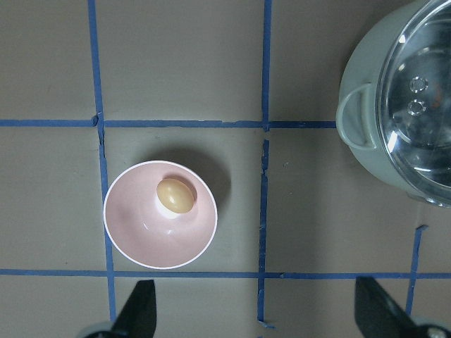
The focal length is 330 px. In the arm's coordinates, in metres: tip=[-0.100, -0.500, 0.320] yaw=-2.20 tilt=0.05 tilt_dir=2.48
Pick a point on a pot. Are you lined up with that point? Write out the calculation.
Pot: pixel (403, 45)
Spot straight below the gripper: (237, 173)
Gap right in the picture: about 0.163 m
Gap up in the picture: about 0.150 m
Picture right, in the arm's axes = (cos(yaw), sin(yaw)) = (cos(-2.20), sin(-2.20)) = (-0.589, -0.808)
Picture up, in the arm's axes = (-sin(yaw), cos(yaw)) = (0.808, -0.589)
Move = gap right * picture right + gap up * picture up = 0.163 * (-0.589, -0.808) + 0.150 * (0.808, -0.589) = (0.025, -0.220) m
Target = tip + move = (-0.100, -0.500) + (0.025, -0.220) = (-0.075, -0.720) m
Distance to move = sqrt(0.025^2 + (-0.220)^2) = 0.221 m
Lined up (within 0.02 m)? 0.221 >= 0.02, so no
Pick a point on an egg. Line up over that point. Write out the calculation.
Egg: pixel (174, 195)
Spot straight below the gripper: (237, 173)
Gap right in the picture: about -0.089 m
Gap up in the picture: about -0.023 m
Picture right, in the arm's axes = (cos(yaw), sin(yaw)) = (cos(-2.20), sin(-2.20)) = (-0.589, -0.808)
Picture up, in the arm's axes = (-sin(yaw), cos(yaw)) = (0.808, -0.589)
Move = gap right * picture right + gap up * picture up = -0.089 * (-0.589, -0.808) + (-0.023) * (0.808, -0.589) = (0.034, 0.085) m
Target = tip + move = (-0.100, -0.500) + (0.034, 0.085) = (-0.066, -0.415) m
Distance to move = sqrt(0.034^2 + 0.085^2) = 0.092 m
Already lined up (within 0.02 m)? 0.092 >= 0.02, so no
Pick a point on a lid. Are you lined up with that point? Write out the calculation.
Lid: pixel (414, 88)
Spot straight below the gripper: (237, 173)
Gap right in the picture: about 0.226 m
Gap up in the picture: about 0.115 m
Picture right, in the arm's axes = (cos(yaw), sin(yaw)) = (cos(-2.20), sin(-2.20)) = (-0.589, -0.808)
Picture up, in the arm's axes = (-sin(yaw), cos(yaw)) = (0.808, -0.589)
Move = gap right * picture right + gap up * picture up = 0.226 * (-0.589, -0.808) + 0.115 * (0.808, -0.589) = (-0.040, -0.250) m
Target = tip + move = (-0.100, -0.500) + (-0.040, -0.250) = (-0.140, -0.750) m
Distance to move = sqrt((-0.040)^2 + (-0.250)^2) = 0.253 m
Lined up (within 0.02 m)? 0.253 >= 0.02, so no
